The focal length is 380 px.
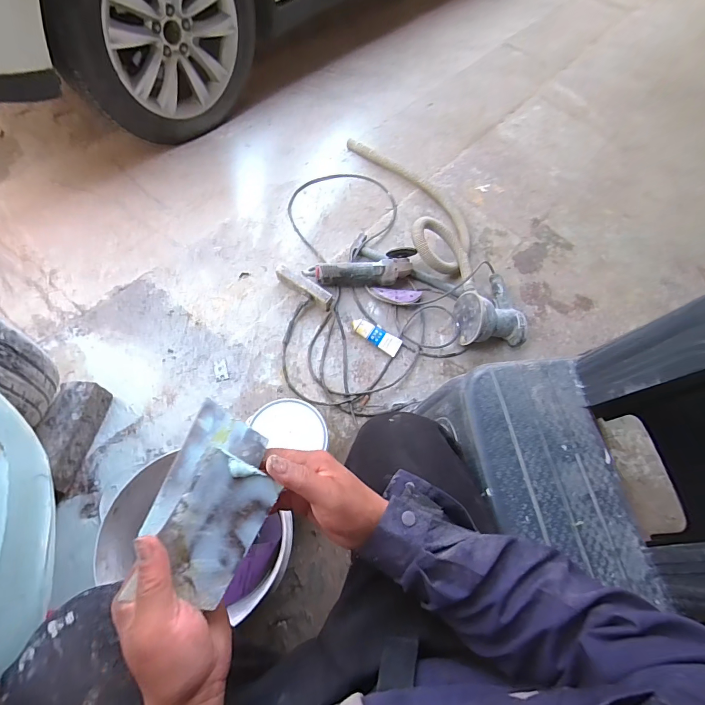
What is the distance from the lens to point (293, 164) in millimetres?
1322

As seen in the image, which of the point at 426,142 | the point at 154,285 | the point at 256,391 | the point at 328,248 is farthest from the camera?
the point at 426,142

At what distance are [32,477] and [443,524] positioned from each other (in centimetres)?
50.7

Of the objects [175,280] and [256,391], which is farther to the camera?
[175,280]

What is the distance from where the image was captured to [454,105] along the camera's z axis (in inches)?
61.76

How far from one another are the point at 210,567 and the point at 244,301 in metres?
0.789

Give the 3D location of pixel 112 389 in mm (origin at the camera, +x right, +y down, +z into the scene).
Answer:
(-554, 85, 871)

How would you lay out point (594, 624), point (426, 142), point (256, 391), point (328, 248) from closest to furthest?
1. point (594, 624)
2. point (256, 391)
3. point (328, 248)
4. point (426, 142)

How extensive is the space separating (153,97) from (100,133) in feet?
1.220

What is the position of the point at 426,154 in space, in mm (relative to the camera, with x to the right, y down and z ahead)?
(276, -735, 1424)

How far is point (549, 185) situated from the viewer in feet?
4.661

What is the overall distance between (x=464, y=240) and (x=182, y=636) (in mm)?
1168

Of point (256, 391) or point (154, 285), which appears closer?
point (256, 391)

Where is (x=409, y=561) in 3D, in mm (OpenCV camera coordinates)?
(56, 205, 371)

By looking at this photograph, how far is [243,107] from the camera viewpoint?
157.4cm

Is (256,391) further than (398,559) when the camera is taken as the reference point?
Yes

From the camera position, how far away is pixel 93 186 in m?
1.321

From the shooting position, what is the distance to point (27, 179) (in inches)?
53.62

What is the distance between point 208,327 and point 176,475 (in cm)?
68.3

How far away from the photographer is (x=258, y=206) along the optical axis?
119.6 cm

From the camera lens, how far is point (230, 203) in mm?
1203

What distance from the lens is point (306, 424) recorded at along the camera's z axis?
2.387ft

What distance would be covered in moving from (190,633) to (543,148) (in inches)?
70.06
